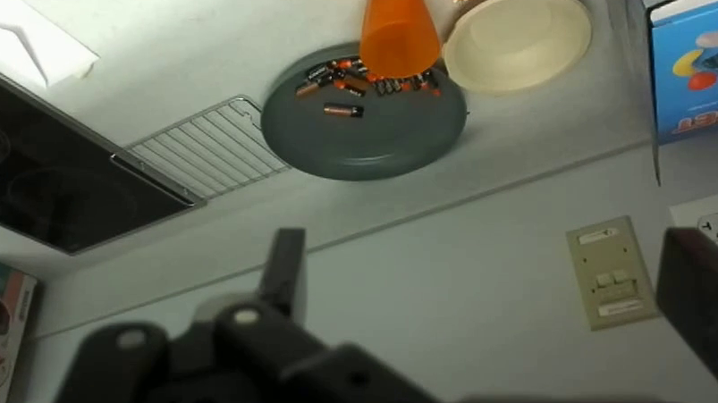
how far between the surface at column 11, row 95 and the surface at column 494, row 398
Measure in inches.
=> Around 26.2 inches, point to point.
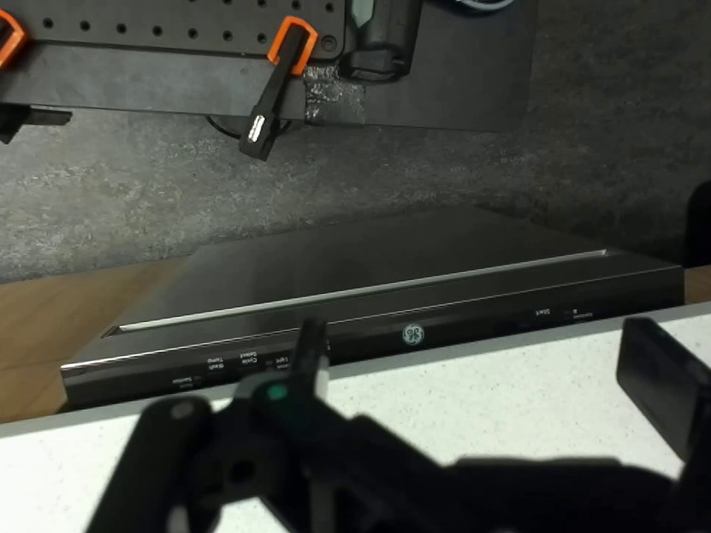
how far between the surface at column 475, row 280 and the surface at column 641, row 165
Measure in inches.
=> Around 43.2 inches, point to point.
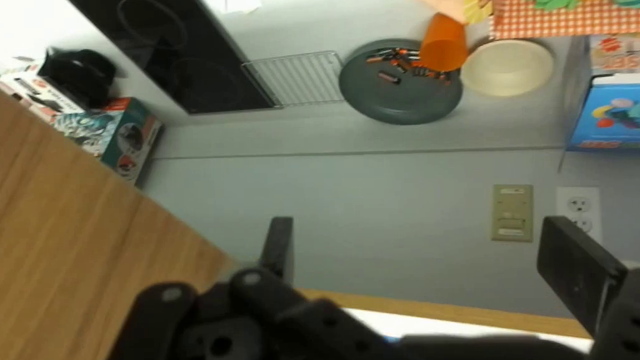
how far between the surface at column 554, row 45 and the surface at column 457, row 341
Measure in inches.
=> Around 32.5 inches, point to point.
